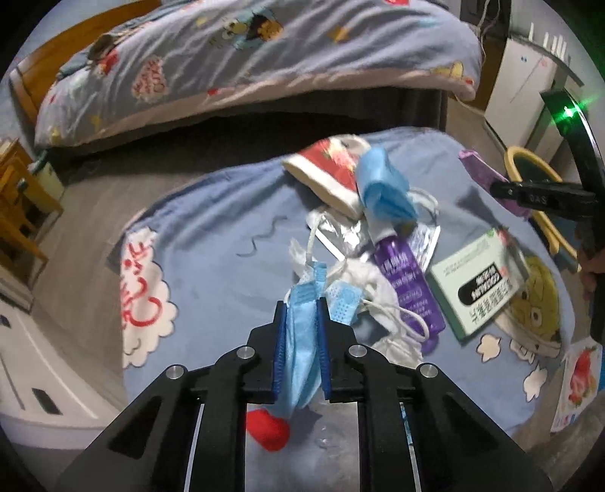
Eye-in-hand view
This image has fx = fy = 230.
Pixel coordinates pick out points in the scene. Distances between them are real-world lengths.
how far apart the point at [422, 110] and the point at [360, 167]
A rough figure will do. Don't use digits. Forty centimetres
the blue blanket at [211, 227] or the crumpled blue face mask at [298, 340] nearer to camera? The crumpled blue face mask
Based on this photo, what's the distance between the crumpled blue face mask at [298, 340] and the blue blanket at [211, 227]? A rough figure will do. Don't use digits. Sixteen centimetres
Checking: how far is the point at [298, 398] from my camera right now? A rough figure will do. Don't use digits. Nine centimetres
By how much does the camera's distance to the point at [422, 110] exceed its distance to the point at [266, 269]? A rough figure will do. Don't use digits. Twenty centimetres
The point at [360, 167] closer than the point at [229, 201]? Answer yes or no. Yes
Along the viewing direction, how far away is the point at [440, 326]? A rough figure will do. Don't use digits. Fifteen centimetres
